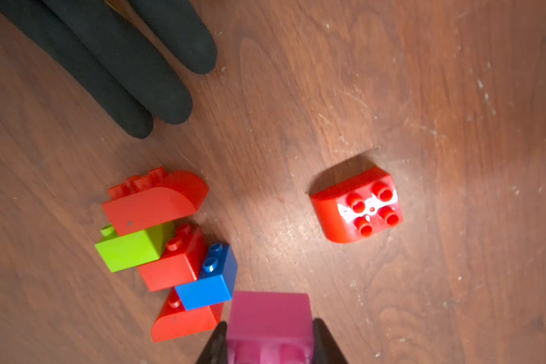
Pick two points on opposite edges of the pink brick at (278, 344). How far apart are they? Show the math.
True size: about 2.9 cm
Opposite edges: (227, 344), (313, 344)
Size in pixels = 313 - 227 = 86 px
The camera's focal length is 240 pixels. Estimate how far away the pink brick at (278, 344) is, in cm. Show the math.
Depth = focal length * true size / size in pixels = 240 * 2.9 / 86 = 8.1 cm
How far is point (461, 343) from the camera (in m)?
0.215
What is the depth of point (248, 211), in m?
0.168
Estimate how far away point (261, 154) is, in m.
0.154
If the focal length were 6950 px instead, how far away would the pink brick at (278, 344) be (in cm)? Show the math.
Depth = focal length * true size / size in pixels = 6950 * 2.9 / 86 = 234.4 cm
